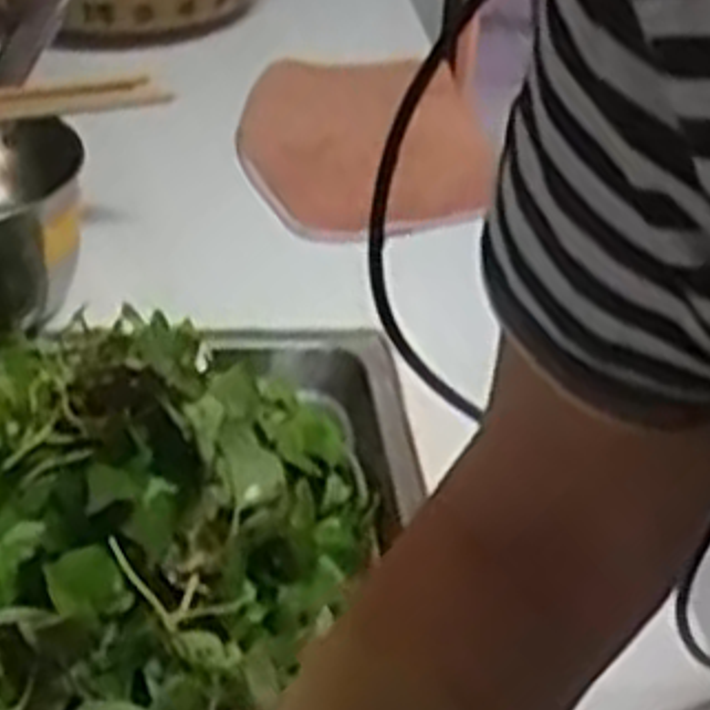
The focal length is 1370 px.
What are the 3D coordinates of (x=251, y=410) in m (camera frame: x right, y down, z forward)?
(-0.053, 0.028, 0.702)

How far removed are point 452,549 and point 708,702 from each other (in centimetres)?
22.5

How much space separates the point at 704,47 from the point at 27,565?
428 mm

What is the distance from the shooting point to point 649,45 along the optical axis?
10.99 inches

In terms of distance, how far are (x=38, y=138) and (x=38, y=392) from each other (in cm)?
25.2

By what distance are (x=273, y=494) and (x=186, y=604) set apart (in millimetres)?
68

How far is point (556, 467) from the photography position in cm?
43.0

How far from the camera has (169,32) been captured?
115.4 cm

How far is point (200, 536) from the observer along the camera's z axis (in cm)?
62.9

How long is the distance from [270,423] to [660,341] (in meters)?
0.400

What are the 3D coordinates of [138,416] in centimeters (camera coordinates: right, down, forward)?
(-10.0, 2.8, 62.9)

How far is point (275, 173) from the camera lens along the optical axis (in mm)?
970

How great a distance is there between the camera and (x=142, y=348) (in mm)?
630

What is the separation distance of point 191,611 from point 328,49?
98.4 centimetres

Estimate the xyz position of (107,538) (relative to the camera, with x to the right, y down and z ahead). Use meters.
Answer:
(-0.108, 0.080, 0.600)

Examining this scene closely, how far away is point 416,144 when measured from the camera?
3.450 ft

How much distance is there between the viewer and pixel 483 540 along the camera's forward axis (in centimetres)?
42.9

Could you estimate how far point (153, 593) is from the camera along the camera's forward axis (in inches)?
24.16
